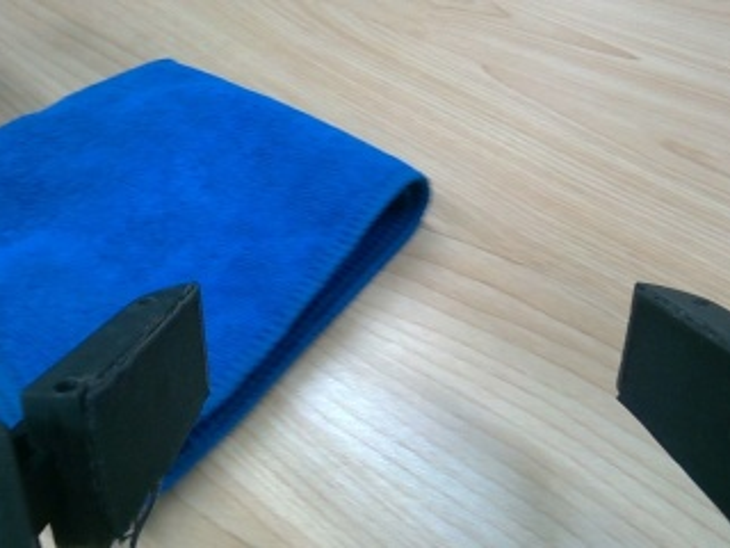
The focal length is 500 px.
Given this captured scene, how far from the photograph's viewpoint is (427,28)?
0.268m

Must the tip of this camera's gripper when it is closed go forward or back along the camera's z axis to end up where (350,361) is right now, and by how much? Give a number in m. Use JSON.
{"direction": "forward", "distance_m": 0.043}

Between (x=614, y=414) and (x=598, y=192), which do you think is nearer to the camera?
(x=614, y=414)

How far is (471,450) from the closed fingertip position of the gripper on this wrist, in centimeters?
5.3

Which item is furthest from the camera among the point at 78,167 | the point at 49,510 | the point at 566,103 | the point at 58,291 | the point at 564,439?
the point at 566,103

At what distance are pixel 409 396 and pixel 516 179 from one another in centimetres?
10.1

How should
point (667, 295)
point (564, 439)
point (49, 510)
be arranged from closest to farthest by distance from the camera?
point (49, 510) < point (667, 295) < point (564, 439)

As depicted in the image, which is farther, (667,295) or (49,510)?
(667,295)

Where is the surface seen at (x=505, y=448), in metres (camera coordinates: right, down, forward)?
(0.039, 0.048, 0.137)

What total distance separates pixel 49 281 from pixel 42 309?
0.011m

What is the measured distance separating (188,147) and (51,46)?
16.6 centimetres

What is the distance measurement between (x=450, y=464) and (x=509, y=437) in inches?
0.73

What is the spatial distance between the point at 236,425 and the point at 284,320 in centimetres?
3.4

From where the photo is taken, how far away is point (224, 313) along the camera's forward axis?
0.484ft

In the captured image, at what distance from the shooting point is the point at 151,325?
0.075 metres

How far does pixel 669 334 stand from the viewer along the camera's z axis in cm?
7.7

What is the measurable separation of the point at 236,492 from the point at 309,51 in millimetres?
218

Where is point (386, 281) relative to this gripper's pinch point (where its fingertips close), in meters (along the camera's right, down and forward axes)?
(-0.003, -0.004, 0.060)

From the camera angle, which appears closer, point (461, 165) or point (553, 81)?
point (461, 165)

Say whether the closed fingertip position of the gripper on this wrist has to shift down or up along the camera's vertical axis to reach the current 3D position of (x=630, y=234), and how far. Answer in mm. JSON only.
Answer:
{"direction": "up", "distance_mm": 21}

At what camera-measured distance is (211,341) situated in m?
0.143

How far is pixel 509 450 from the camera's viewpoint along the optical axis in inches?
5.37

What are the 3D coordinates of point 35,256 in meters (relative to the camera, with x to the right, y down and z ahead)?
(-0.111, -0.006, 0.168)

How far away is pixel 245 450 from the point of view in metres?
0.141

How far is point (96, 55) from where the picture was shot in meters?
0.272

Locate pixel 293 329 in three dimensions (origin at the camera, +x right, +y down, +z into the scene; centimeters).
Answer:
(-2.2, 1.8, 15.6)

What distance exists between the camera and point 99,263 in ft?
0.539
